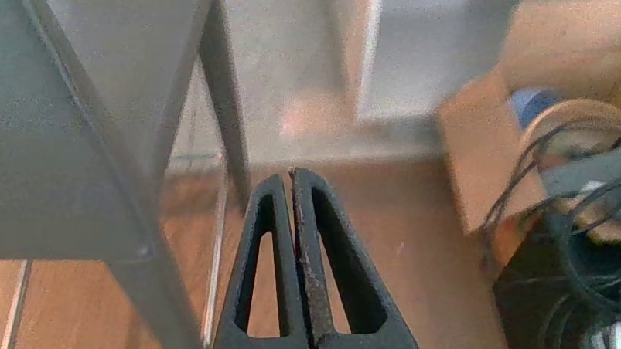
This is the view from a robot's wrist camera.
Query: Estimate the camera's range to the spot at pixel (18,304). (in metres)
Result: 0.77 metres
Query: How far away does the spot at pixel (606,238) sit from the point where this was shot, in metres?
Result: 0.64 metres
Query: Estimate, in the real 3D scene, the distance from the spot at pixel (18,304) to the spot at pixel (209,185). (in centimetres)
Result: 45 centimetres
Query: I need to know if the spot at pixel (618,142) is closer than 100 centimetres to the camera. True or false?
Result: true
